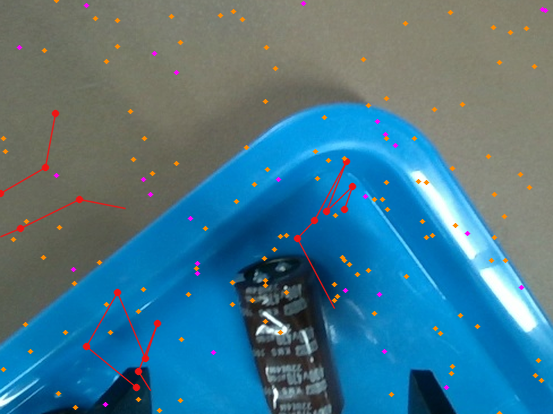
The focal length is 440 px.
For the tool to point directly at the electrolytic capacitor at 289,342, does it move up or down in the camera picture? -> up
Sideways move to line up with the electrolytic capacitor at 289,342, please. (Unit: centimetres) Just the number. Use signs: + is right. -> 0.4
